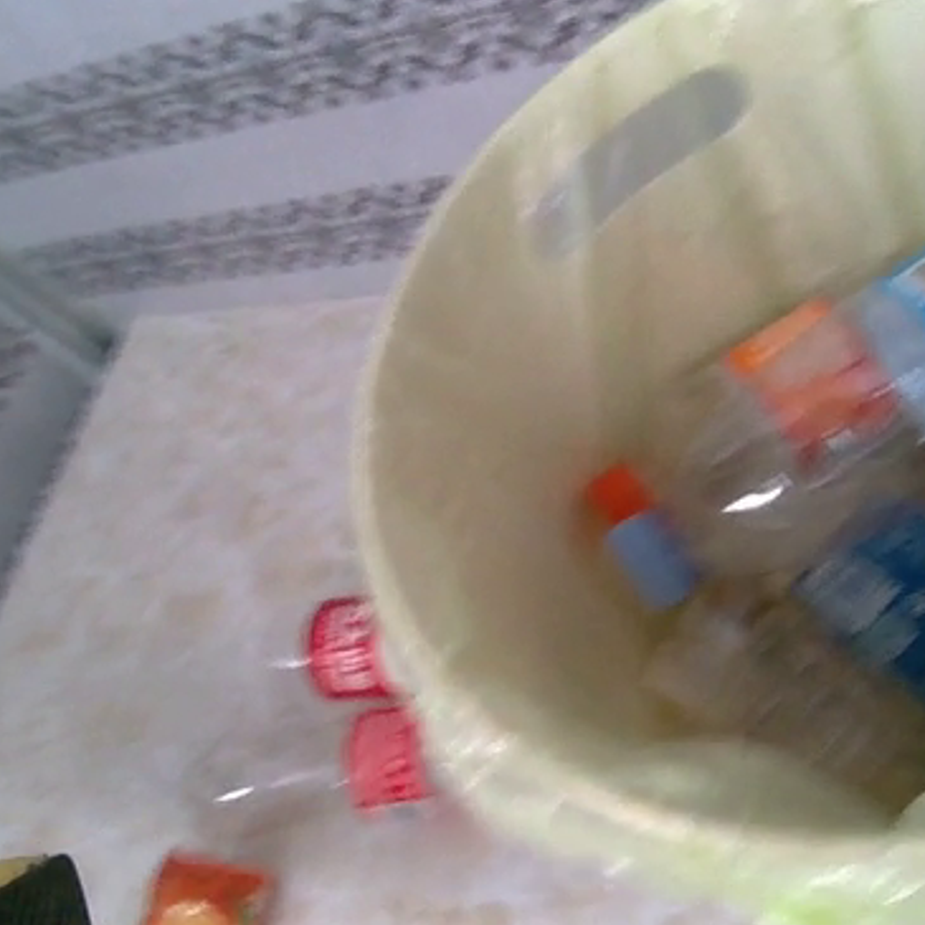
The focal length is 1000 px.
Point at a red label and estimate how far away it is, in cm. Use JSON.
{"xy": [345, 652], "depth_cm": 55.5}
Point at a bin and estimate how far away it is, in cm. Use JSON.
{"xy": [875, 74], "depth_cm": 32.1}
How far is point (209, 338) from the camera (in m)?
0.849
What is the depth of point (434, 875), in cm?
54.0
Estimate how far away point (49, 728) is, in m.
0.719
